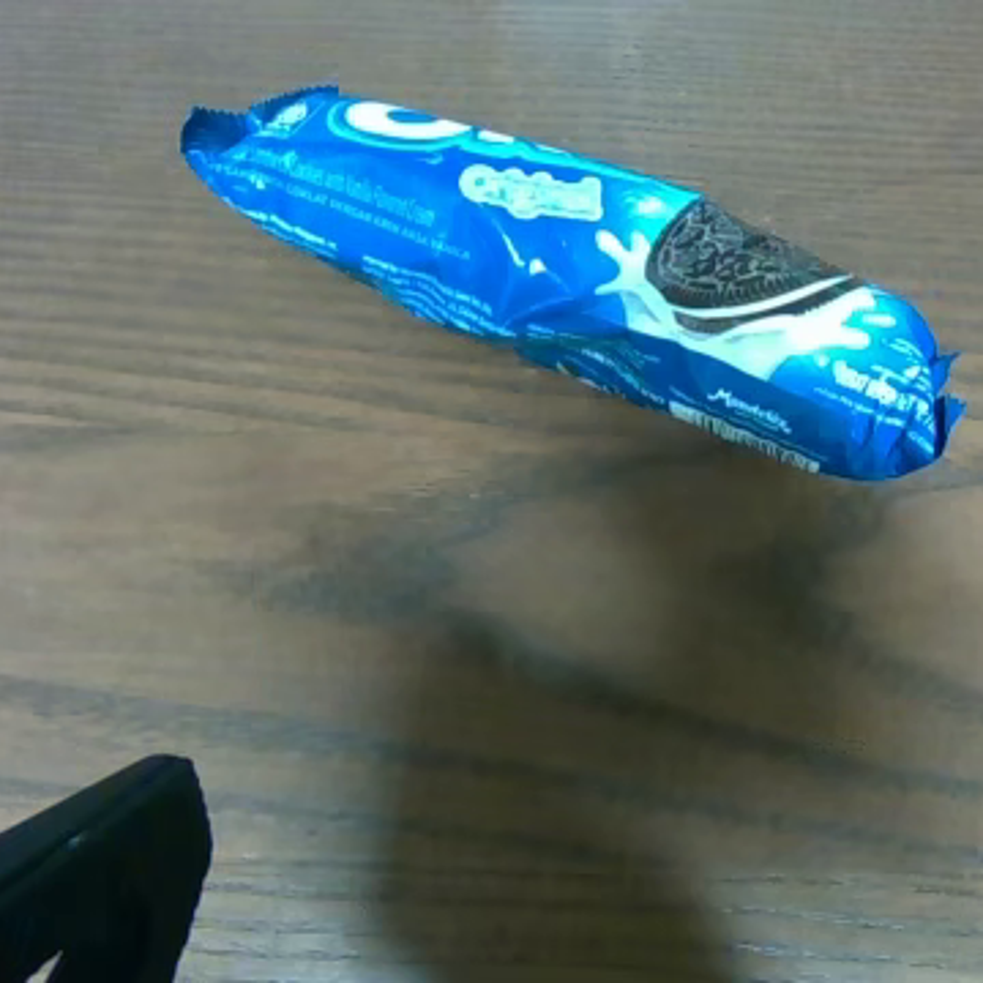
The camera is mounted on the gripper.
### What up/down adjustment of the end effector, in its own frame, centers it on the blue Oreo packet, in inches?
1.2in up

### What's the forward offset of the blue Oreo packet from the fingertips along the tool axis, in inches?
4.9in

